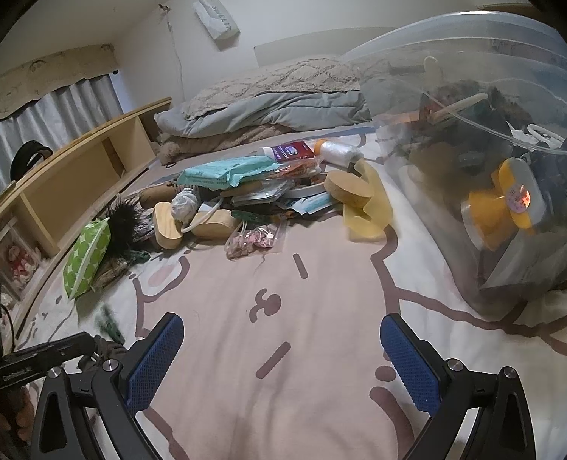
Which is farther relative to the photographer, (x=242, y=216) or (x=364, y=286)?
(x=242, y=216)

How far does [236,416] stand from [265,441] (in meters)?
0.03

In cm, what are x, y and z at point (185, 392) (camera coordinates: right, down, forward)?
(-8.0, 13.0, 14.3)

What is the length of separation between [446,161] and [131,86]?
1.69 meters

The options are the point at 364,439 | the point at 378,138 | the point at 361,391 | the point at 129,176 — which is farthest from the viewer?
the point at 129,176

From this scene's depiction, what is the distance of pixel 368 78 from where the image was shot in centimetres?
22.9

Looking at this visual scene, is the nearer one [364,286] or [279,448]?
[279,448]

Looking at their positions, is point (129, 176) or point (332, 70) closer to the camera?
point (332, 70)

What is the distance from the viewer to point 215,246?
0.32 m

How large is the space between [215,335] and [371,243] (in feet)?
0.59

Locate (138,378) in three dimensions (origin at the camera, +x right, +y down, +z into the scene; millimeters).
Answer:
(-51, 51, 58)

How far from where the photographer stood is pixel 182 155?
870 mm

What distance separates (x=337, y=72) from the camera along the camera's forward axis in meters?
0.66

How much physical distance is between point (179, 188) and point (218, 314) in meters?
0.28

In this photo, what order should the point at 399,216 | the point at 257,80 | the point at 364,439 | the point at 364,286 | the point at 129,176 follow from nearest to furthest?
the point at 364,439 → the point at 364,286 → the point at 399,216 → the point at 257,80 → the point at 129,176

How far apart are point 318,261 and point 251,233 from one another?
94 millimetres

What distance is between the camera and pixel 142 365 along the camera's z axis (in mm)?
62

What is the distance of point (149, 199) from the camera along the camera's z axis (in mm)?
399

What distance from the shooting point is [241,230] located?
303mm

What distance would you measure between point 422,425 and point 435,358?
7.8 centimetres

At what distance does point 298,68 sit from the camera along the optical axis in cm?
69.6

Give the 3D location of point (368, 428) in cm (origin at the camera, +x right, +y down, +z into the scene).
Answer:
(5.3, 11.8, 9.6)

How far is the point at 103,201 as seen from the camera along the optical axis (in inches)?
28.86
